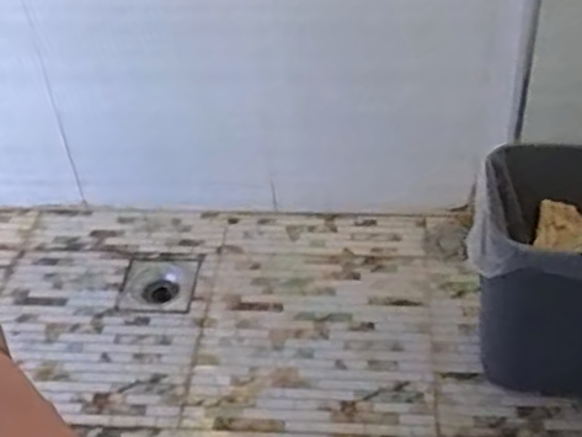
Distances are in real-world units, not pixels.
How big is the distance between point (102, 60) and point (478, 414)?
649 millimetres

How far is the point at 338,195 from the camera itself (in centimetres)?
115.4

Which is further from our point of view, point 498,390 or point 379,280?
point 379,280

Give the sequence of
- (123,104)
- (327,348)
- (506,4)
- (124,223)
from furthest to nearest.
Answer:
(124,223) > (123,104) > (327,348) > (506,4)

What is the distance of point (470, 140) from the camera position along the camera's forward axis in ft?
3.382

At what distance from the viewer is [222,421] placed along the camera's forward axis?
0.909 meters

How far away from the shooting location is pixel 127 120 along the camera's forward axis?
1.104 meters

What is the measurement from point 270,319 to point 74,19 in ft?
1.500

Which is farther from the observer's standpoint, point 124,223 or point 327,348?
point 124,223

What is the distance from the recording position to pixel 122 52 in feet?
3.365

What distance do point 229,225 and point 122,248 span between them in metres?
0.160

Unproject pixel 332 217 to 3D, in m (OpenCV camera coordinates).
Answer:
(0.063, -0.002, 1.160)

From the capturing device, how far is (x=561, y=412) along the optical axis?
34.51 inches

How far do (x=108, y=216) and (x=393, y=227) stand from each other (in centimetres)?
43.7

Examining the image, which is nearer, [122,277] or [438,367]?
[438,367]

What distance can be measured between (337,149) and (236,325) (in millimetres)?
293

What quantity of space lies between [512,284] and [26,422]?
2.026ft

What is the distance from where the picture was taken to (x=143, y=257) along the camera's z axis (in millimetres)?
1143

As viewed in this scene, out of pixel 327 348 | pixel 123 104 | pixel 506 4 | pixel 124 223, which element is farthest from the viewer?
pixel 124 223

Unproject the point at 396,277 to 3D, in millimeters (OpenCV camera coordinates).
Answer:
(145, 81, 1060)

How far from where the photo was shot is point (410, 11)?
90.7cm

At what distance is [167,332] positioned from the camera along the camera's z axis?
1.021m

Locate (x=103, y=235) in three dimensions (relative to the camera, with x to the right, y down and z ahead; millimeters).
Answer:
(-280, 26, 1180)
